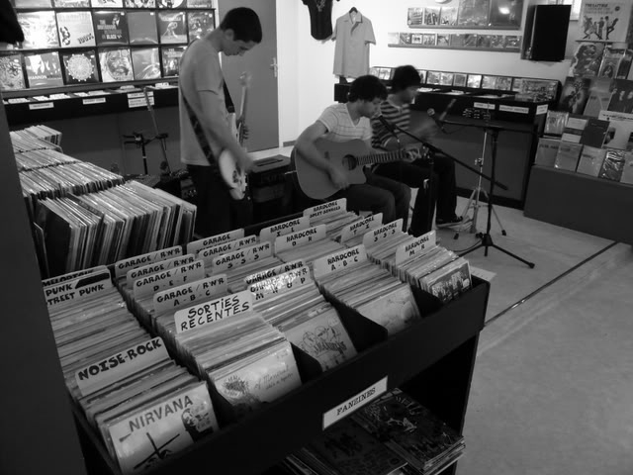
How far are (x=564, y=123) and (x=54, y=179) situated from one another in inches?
163

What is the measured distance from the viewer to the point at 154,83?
19.0ft

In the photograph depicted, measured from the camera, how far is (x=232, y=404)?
3.00ft

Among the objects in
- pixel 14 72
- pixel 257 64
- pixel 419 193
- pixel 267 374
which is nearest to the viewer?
pixel 267 374

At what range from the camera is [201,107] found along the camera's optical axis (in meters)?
2.53

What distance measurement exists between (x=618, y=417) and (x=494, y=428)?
1.86ft

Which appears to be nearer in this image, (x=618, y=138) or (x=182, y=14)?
(x=618, y=138)

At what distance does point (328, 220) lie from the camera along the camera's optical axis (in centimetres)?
159

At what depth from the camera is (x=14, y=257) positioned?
547 millimetres

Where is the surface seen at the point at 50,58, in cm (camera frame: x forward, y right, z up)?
(514, -261, 175)

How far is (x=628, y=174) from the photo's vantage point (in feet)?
13.2

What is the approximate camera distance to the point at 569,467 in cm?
198

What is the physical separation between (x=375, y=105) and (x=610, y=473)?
2232 millimetres

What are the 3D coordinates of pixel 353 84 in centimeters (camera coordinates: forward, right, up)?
(319, 23, 93)

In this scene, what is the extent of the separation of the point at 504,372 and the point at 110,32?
5009 millimetres

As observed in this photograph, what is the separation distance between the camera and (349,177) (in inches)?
133

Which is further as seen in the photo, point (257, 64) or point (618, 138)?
point (257, 64)

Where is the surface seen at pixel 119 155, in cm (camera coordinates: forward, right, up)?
(566, -213, 88)

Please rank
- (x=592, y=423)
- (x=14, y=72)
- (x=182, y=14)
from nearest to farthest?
(x=592, y=423) → (x=14, y=72) → (x=182, y=14)

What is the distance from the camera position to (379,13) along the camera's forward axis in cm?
643

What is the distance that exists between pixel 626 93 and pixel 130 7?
4747mm

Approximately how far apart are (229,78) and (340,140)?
403 centimetres

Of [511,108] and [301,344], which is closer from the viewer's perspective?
[301,344]
